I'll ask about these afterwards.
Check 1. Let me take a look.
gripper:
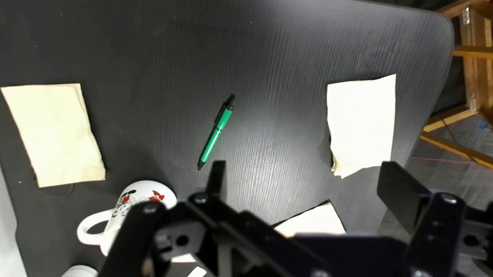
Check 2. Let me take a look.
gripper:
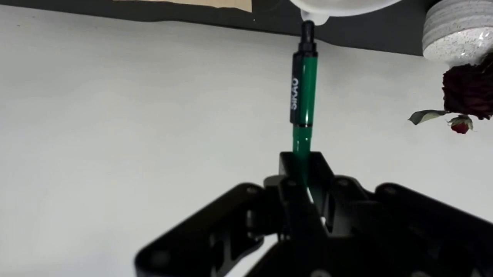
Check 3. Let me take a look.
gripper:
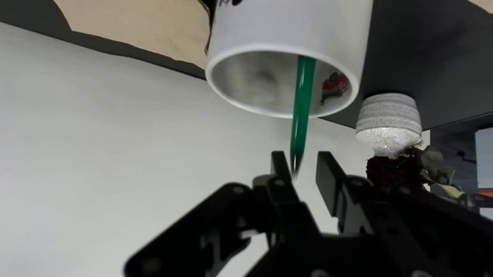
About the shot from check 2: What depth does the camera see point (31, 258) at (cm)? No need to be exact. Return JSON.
{"estimate_cm": 48}
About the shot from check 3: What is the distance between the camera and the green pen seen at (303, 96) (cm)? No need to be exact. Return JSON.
{"estimate_cm": 16}
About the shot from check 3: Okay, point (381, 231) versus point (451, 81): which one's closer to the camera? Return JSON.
{"estimate": "point (381, 231)"}
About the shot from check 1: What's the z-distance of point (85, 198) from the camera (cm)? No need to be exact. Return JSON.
{"estimate_cm": 50}
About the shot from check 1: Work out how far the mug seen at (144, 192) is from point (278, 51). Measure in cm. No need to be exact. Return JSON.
{"estimate_cm": 30}
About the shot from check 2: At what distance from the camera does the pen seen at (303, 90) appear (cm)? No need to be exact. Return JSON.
{"estimate_cm": 15}
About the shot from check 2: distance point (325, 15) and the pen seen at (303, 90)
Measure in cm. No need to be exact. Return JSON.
{"estimate_cm": 7}
